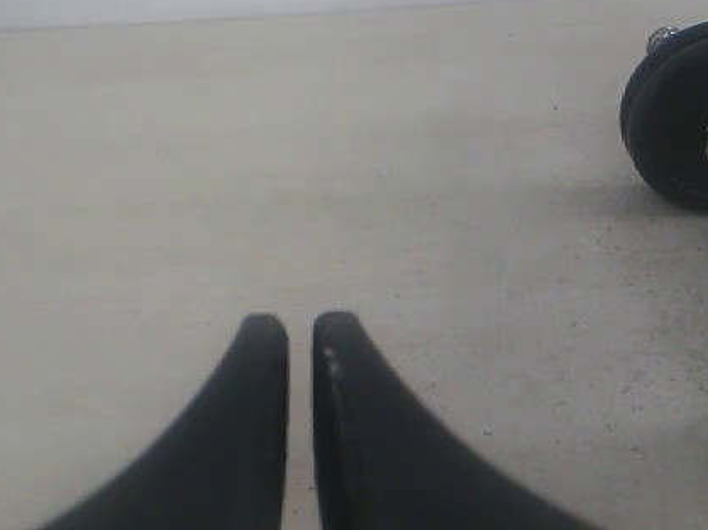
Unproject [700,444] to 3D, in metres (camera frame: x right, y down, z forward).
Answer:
(0.126, 0.065, 0.326)

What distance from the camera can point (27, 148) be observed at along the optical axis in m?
0.50

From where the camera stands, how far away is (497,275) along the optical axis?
1.312ft

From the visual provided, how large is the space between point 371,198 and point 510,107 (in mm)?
132

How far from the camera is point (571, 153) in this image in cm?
48.1

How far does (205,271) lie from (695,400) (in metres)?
0.22

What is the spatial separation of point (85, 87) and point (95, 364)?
0.27 metres

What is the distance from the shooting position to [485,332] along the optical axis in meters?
0.37

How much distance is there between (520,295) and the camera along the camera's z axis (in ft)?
1.28

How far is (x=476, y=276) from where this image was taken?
40.0 centimetres

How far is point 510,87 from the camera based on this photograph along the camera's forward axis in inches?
21.41

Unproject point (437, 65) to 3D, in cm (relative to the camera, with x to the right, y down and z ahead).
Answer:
(5.8, -13.9, 57.3)

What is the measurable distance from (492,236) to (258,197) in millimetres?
127

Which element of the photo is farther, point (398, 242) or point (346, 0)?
point (346, 0)

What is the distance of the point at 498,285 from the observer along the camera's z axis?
0.40 metres

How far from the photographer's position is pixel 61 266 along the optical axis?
0.41 meters

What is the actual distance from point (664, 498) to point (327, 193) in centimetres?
22.4

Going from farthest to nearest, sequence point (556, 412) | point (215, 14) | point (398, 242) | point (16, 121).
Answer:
point (215, 14) > point (16, 121) > point (398, 242) > point (556, 412)

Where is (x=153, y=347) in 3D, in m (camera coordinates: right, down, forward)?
(-0.088, 0.036, 0.368)

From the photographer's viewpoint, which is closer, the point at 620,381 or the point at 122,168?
the point at 620,381

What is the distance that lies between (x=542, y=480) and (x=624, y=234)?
6.13 inches

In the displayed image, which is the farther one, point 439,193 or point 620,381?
point 439,193

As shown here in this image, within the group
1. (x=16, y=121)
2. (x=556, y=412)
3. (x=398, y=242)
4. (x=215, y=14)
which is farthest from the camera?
(x=215, y=14)
